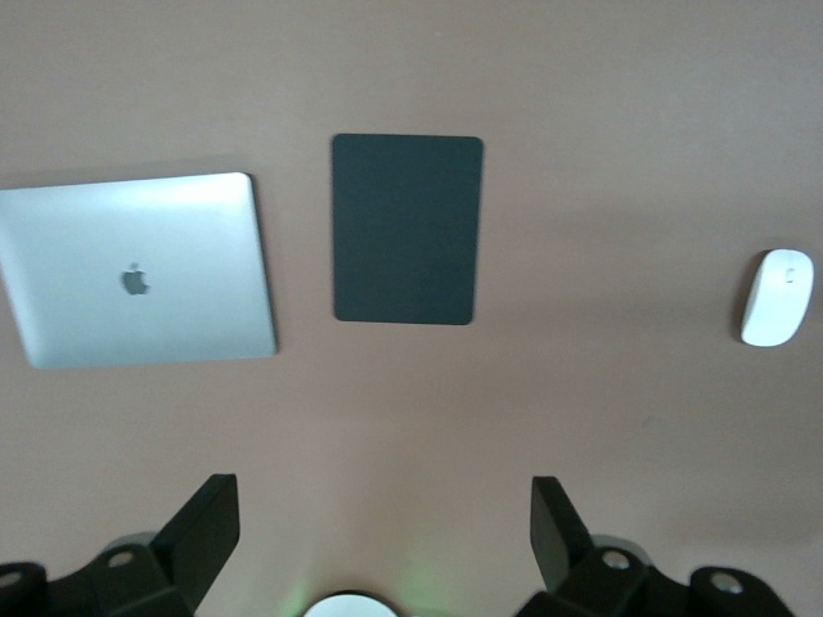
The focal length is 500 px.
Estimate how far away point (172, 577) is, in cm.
11.2
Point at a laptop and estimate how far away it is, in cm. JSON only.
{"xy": [135, 270], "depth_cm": 56.7}
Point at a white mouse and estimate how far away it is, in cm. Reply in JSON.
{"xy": [785, 282], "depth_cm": 54.4}
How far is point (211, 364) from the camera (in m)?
0.60
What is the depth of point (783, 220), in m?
0.55
